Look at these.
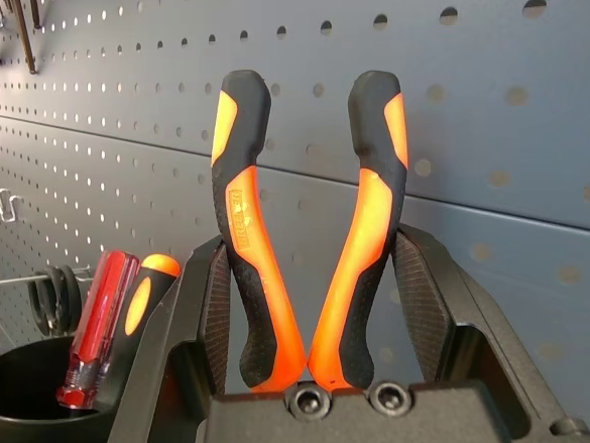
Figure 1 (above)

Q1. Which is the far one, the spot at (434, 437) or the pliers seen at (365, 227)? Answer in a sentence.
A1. Between the spot at (434, 437) and the pliers seen at (365, 227), the more distant from the lens is the pliers seen at (365, 227).

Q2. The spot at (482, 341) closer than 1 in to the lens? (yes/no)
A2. no

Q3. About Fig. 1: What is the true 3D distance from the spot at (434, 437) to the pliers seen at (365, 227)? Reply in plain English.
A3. Straight-line distance, the spot at (434, 437) to the pliers seen at (365, 227): 2.6 in.

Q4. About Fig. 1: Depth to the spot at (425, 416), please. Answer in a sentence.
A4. From the look of it, the spot at (425, 416) is 2.6 in from the camera.

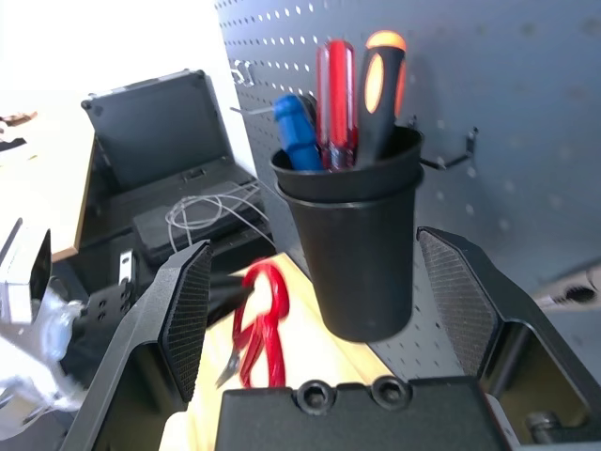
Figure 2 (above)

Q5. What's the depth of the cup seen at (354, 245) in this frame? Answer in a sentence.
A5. From where the picture was taken, the cup seen at (354, 245) is about 8.8 in away.

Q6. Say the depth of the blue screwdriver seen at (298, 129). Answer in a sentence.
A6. In this image, the depth of the blue screwdriver seen at (298, 129) is roughly 9.4 in.

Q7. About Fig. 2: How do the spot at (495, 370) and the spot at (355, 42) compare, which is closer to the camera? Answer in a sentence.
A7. Between the spot at (495, 370) and the spot at (355, 42), the one that comes first in depth is the spot at (495, 370).

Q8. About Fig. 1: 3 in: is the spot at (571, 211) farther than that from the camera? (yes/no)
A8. yes

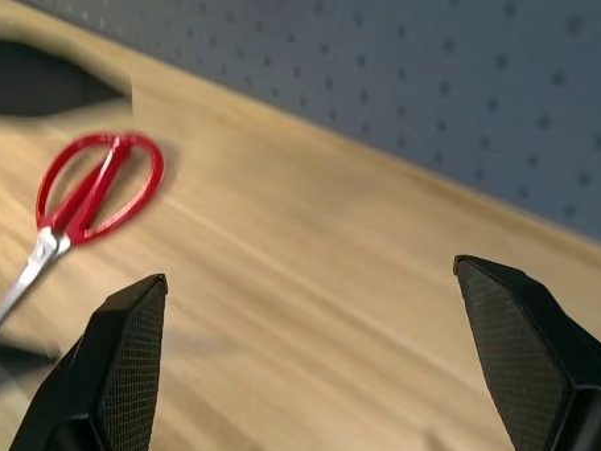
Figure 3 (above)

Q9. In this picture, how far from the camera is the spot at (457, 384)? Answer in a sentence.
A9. The range from the camera to the spot at (457, 384) is 11.1 in.

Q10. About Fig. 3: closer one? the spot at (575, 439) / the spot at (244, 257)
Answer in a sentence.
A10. Of the two, the spot at (575, 439) and the spot at (244, 257), the one nearest the camera is the spot at (575, 439).

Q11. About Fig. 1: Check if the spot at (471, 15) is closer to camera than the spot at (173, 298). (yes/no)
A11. no

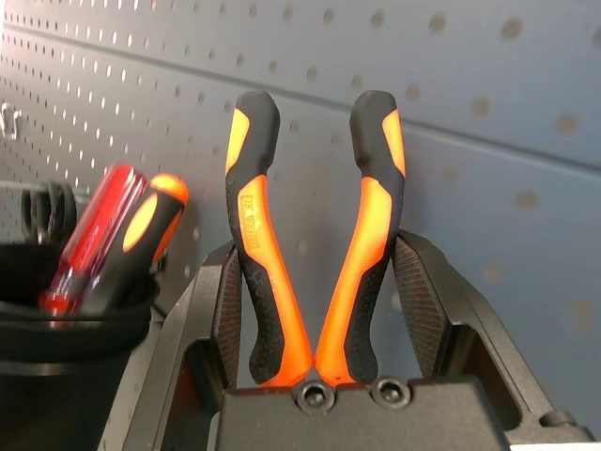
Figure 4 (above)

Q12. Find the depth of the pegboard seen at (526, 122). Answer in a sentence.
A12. From the look of it, the pegboard seen at (526, 122) is 4.5 in from the camera.

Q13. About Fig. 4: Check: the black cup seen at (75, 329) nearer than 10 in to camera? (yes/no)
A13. yes

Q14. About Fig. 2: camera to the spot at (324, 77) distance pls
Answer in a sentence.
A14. The camera's distance to the spot at (324, 77) comes out to 9.5 in.

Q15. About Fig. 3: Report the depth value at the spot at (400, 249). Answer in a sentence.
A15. The distance between the lens and the spot at (400, 249) is 12.9 in.

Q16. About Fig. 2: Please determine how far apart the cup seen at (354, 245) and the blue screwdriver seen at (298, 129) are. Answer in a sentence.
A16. The Euclidean distance from the cup seen at (354, 245) to the blue screwdriver seen at (298, 129) measures 3.3 in.

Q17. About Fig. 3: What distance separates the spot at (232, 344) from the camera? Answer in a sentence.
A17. The spot at (232, 344) appears at a camera distance of 12.1 in.

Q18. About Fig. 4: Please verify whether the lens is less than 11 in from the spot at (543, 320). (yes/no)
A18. yes

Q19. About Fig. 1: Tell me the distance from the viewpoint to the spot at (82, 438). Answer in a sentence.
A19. The picture puts the spot at (82, 438) at a depth of 7.1 in.

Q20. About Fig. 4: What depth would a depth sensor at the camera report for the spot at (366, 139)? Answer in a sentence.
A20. In camera coordinates, the spot at (366, 139) has a depth of 4.8 in.

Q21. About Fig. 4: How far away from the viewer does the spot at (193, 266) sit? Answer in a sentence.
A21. The spot at (193, 266) is at a depth of 8.9 in.

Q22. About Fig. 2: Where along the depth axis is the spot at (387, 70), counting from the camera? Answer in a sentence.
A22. The spot at (387, 70) appears at a camera distance of 8.7 in.

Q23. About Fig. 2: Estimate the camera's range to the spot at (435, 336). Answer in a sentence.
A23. From the look of it, the spot at (435, 336) is 13.2 in from the camera.

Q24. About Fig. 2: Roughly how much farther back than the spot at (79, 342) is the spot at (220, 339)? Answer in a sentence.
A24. The distance from the camera to the spot at (220, 339) minus the distance to the spot at (79, 342) comes out to 12.9 in.

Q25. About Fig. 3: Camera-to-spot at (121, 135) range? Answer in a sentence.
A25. From the lens, the spot at (121, 135) is about 15.5 in away.

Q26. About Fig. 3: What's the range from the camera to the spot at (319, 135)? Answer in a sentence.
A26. The camera sees the spot at (319, 135) at a depth of 15.0 in.

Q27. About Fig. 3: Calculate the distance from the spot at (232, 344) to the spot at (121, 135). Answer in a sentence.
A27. The estimated distance from the spot at (121, 135) to the spot at (232, 344) is 7.5 in.

